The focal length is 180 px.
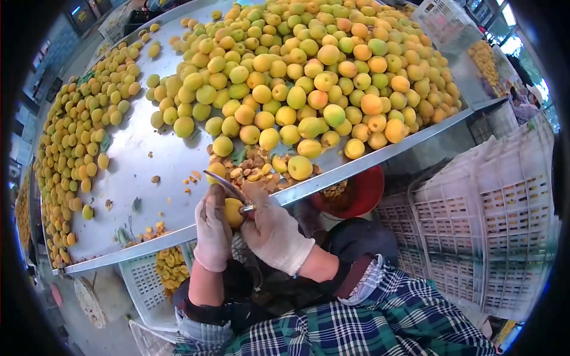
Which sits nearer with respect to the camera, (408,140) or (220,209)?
(220,209)

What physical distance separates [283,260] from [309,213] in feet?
1.531

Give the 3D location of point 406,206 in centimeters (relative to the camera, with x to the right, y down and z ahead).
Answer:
(43.3, 11.5, 55.9)

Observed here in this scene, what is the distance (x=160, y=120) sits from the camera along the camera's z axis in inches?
14.44

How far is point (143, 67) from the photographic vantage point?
17.63 inches

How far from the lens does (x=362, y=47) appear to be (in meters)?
0.319

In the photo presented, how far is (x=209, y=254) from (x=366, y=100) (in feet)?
1.298

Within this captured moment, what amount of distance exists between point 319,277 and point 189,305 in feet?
0.676

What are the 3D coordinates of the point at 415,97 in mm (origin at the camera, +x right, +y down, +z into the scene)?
(316, -193, 341)

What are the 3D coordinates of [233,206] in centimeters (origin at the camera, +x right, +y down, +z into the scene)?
(-7.6, 4.3, 24.4)

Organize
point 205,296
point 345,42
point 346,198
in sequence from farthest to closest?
1. point 346,198
2. point 345,42
3. point 205,296

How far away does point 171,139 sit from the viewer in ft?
1.267

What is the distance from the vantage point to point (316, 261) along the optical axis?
23.6 cm

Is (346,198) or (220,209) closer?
(220,209)

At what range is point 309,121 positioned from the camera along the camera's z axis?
1.117 ft

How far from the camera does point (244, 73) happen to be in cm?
34.0

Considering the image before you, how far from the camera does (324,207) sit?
0.672 meters

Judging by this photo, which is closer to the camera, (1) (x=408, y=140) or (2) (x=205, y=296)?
(2) (x=205, y=296)

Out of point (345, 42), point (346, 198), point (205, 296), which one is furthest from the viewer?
point (346, 198)

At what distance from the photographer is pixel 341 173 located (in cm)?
33.6

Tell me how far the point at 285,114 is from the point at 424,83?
393mm

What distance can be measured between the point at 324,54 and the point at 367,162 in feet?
0.840

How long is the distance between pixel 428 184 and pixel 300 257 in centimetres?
48.4
